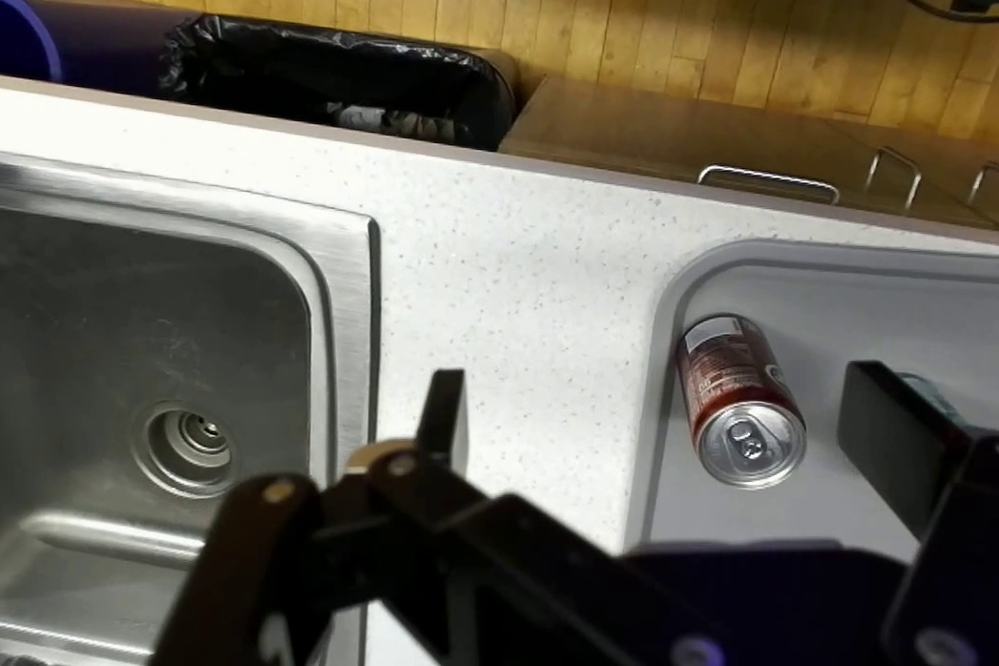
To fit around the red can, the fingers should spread 2 in.
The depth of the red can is 14 in.
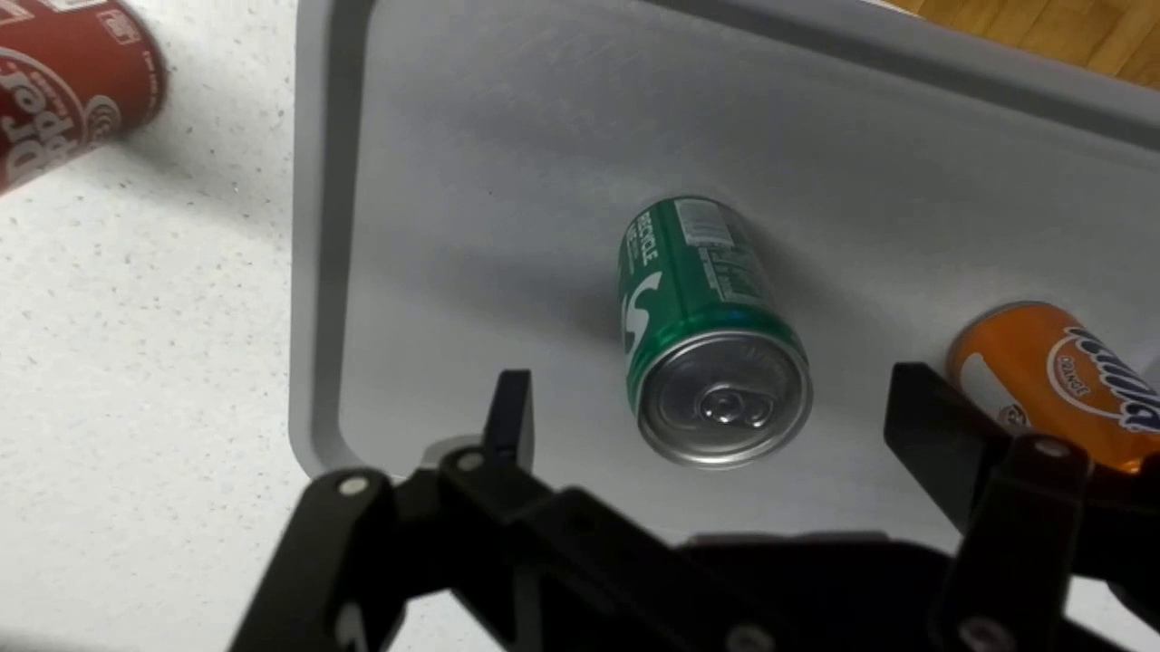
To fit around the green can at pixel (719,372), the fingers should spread 2 in.
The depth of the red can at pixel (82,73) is 8 in.
